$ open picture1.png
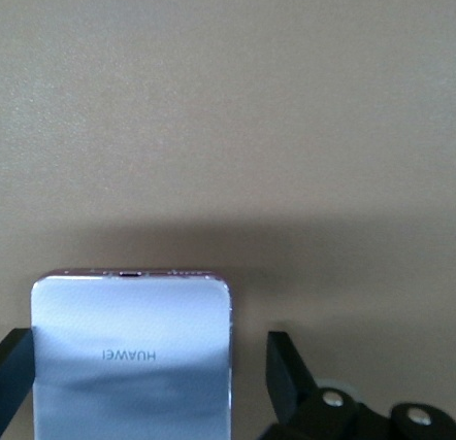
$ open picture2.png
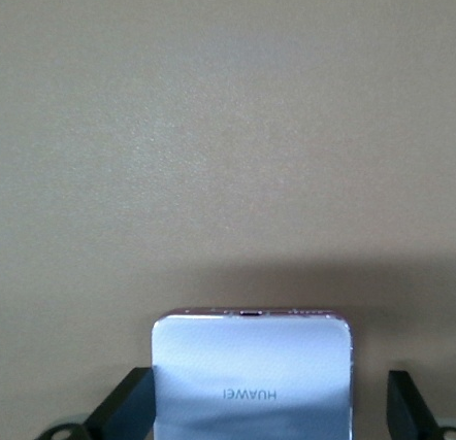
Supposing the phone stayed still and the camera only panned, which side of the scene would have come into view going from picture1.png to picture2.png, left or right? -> left
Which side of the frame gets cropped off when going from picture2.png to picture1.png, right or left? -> left
